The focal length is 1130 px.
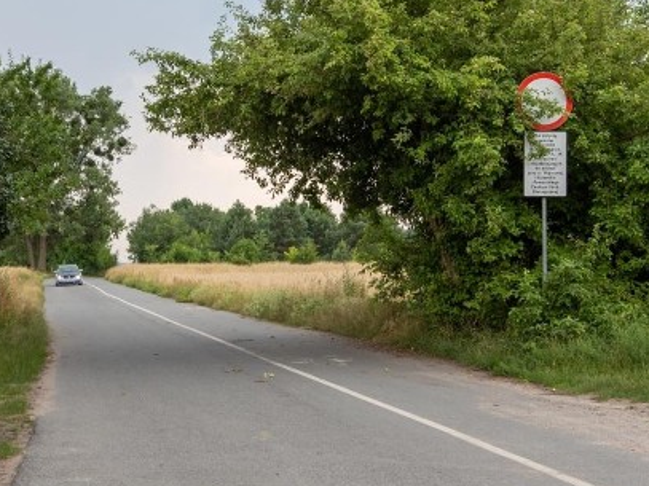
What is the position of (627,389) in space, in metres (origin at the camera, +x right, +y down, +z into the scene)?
(3.47, 1.69, 13.10)

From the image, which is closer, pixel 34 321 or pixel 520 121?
pixel 520 121

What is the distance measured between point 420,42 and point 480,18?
976mm

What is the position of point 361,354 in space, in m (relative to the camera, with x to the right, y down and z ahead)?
(0.61, 1.89, 19.08)

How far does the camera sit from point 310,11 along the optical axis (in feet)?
67.5

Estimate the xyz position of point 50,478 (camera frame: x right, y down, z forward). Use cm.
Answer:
(-209, 180, 846)

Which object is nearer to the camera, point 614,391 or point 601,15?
point 614,391

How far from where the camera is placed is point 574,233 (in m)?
18.1

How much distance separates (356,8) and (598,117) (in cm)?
404

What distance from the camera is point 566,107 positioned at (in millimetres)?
16658

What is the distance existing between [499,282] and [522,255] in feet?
3.31

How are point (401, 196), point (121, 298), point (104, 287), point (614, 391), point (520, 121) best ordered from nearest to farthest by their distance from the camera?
point (614, 391)
point (520, 121)
point (401, 196)
point (121, 298)
point (104, 287)

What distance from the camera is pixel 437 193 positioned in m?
17.6

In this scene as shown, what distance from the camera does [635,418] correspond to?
11382 millimetres

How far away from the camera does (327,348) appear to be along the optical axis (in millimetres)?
20524

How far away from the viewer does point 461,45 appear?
17.6 m

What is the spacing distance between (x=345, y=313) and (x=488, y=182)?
8.69m

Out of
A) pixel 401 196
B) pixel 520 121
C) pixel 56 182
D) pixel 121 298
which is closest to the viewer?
pixel 520 121

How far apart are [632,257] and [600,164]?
148cm

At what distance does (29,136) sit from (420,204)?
28.4 feet

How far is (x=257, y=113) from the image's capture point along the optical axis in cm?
1891

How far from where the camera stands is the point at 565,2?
18.3 m

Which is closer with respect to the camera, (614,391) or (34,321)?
(614,391)
